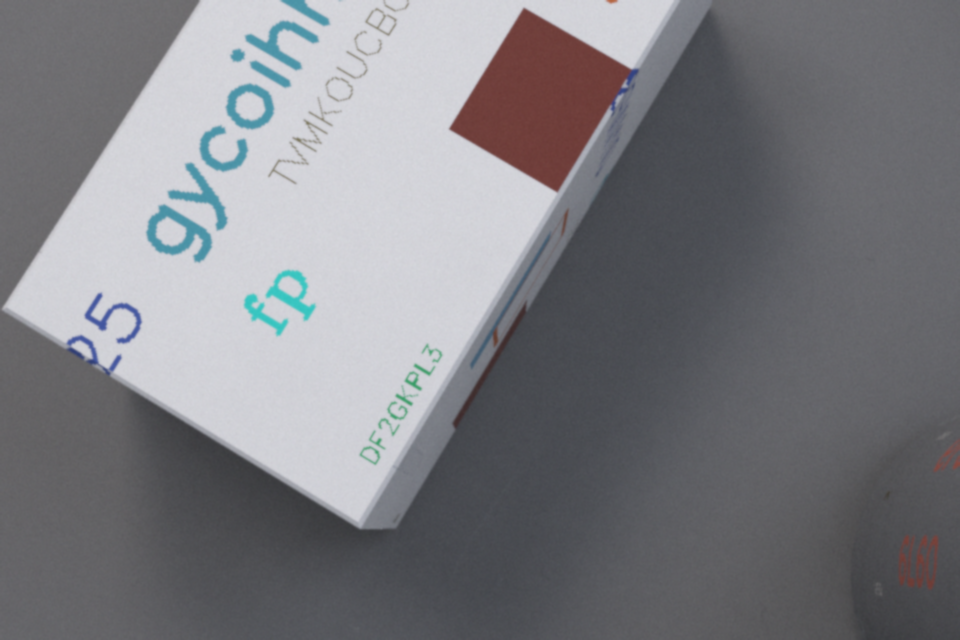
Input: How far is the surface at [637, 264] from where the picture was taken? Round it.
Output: 0.34 meters
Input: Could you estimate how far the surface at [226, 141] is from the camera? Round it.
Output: 0.26 meters
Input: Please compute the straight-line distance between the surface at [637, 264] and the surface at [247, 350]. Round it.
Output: 0.11 meters
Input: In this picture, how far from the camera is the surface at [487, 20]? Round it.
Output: 0.26 meters
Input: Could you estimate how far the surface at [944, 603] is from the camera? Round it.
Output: 0.25 meters
